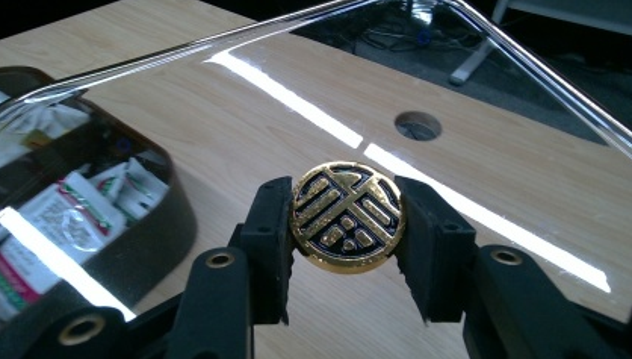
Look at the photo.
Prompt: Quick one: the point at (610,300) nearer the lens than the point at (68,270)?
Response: No.

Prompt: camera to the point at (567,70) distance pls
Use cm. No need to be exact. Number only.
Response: 163

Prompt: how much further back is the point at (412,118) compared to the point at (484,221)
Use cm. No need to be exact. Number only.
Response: 9

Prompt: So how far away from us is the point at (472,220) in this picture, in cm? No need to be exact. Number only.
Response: 27

